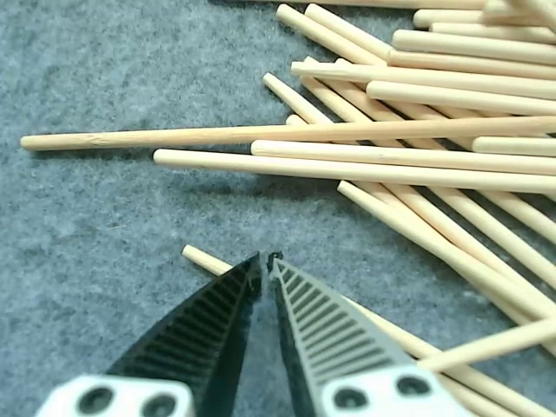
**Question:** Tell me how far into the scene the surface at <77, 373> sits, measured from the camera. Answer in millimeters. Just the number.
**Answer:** 139

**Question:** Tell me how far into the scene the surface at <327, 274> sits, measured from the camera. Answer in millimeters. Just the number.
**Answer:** 134

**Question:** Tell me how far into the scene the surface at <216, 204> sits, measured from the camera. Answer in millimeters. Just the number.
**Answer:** 139

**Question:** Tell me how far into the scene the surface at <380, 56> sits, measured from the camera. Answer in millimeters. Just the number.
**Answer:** 133

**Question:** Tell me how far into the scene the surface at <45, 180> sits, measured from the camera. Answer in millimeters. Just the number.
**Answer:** 145

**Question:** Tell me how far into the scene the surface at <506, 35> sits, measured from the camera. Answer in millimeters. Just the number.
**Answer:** 127

